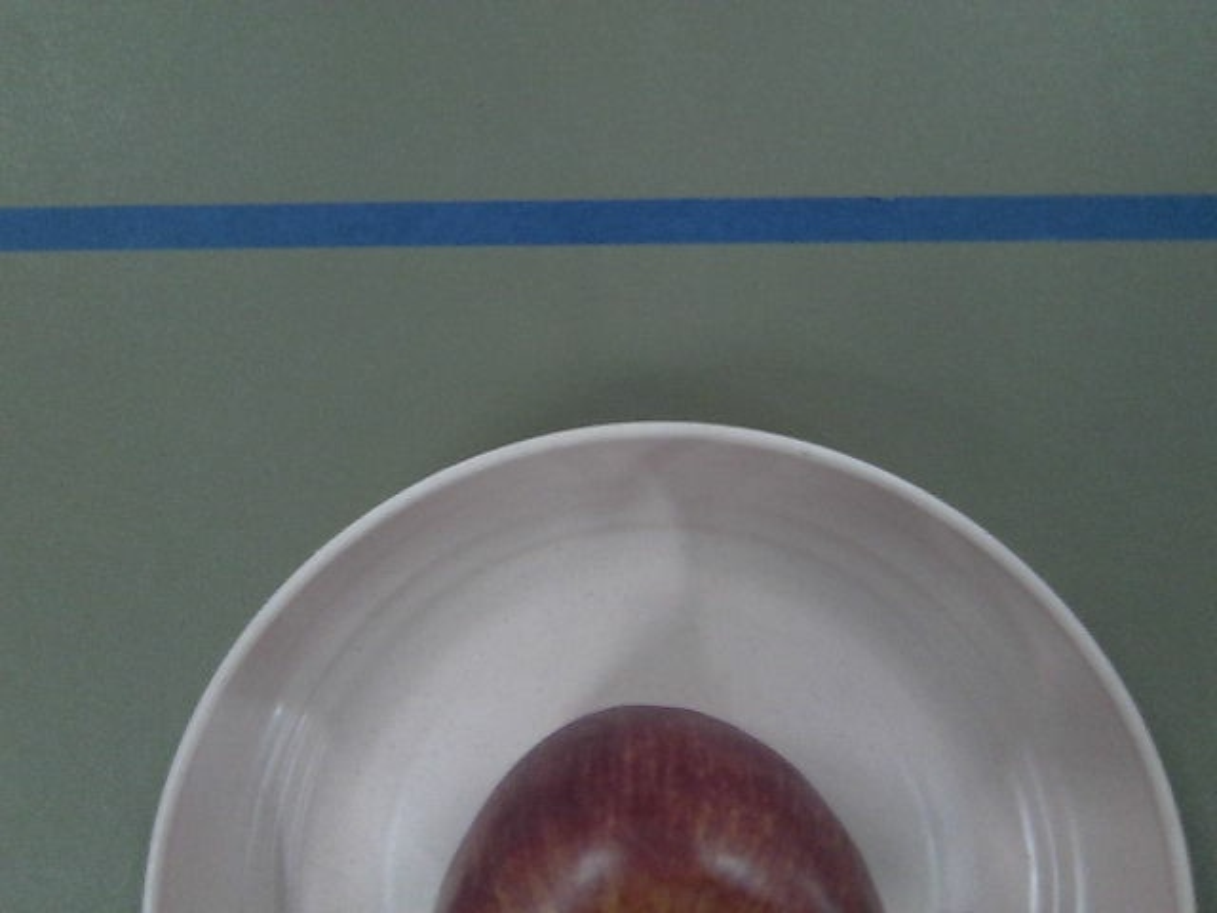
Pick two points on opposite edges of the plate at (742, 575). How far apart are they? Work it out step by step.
Physical span ≈ 17.0 cm
Edge pixels: (221, 667), (1109, 667)
Span in the image = 1109 - 221 = 888 px
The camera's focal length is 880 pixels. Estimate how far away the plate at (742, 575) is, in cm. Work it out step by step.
Depth = focal length · physical span / span in the image = 880 · 17.0 / 888 = 16.8 cm
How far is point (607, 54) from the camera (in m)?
0.195
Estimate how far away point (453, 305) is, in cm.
19.7
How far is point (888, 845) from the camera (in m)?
0.187
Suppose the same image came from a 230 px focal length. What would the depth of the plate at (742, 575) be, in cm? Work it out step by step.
Depth = focal length · physical span / span in the image = 230 · 17.0 / 888 = 4.4 cm
